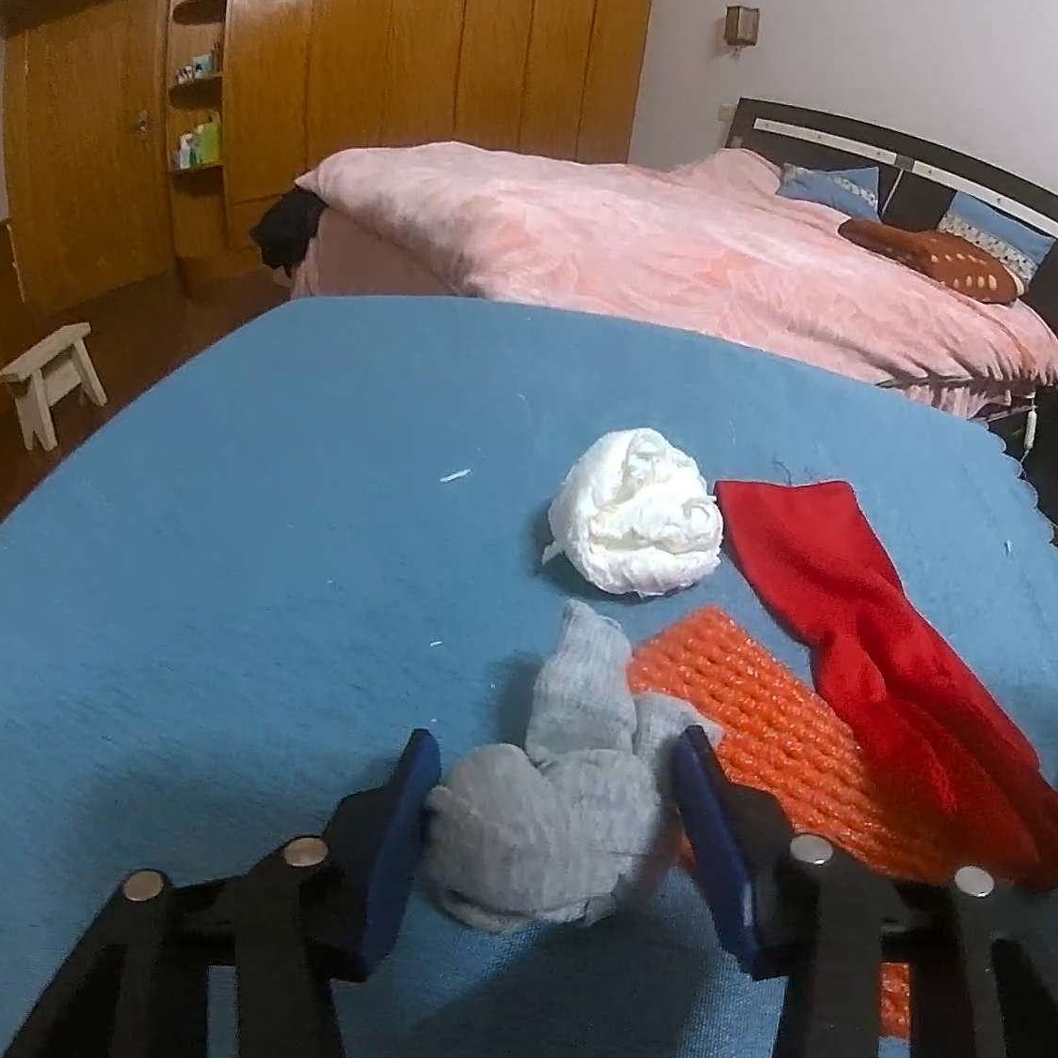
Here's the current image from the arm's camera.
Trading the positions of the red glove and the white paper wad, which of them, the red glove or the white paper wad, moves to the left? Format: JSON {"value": "the red glove"}
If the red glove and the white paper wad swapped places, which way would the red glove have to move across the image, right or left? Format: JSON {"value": "left"}
